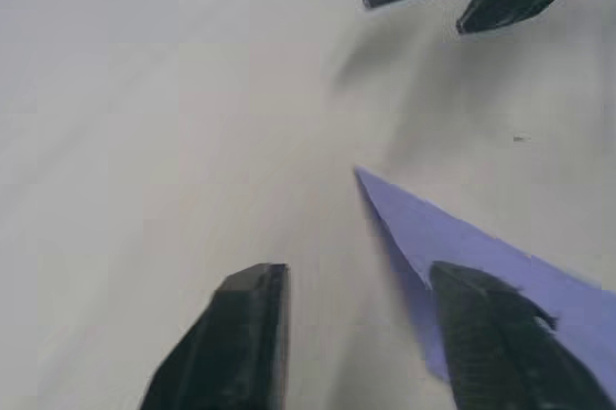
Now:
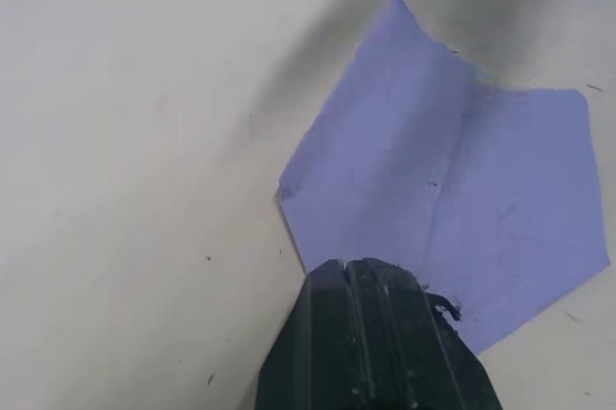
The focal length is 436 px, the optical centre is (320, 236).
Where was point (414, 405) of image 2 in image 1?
on the gripper
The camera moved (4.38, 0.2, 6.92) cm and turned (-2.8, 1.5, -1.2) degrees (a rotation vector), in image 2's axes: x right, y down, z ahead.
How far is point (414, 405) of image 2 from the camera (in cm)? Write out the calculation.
In image 1: it moves with the camera, so can't triangulate
Estimated depth: about 5.6 cm
